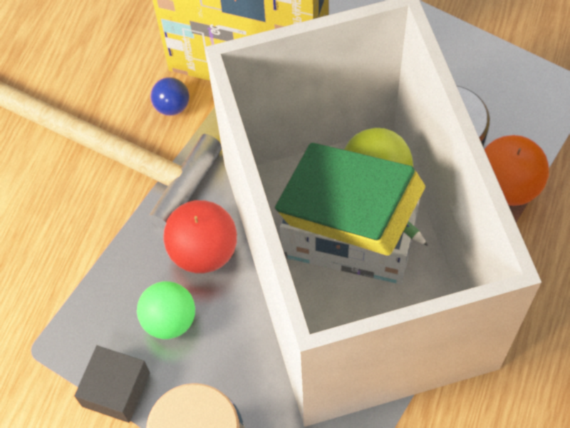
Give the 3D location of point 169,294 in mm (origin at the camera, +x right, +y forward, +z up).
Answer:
(-111, 1022, -78)

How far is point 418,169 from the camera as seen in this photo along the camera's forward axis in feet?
3.60

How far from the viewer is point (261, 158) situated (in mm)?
1134

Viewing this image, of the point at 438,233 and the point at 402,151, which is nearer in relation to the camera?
the point at 402,151

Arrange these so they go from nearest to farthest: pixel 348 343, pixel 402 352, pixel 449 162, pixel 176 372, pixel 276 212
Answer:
pixel 348 343, pixel 402 352, pixel 449 162, pixel 176 372, pixel 276 212

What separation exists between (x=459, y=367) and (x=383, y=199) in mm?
196

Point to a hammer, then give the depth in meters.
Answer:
(122,150), 1.131 meters

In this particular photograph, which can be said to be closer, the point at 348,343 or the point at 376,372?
the point at 348,343

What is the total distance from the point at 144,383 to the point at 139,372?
0.104 feet

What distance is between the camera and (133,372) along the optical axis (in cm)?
100.6

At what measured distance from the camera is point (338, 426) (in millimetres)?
1016

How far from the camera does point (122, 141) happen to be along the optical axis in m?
1.14

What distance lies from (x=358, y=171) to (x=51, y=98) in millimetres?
433

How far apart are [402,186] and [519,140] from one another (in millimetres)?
230

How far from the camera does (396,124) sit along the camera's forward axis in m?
1.14

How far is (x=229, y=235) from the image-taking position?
1.05 meters

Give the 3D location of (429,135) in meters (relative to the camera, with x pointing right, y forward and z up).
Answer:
(0.139, 1.016, 0.076)

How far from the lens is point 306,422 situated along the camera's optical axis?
1.00 m
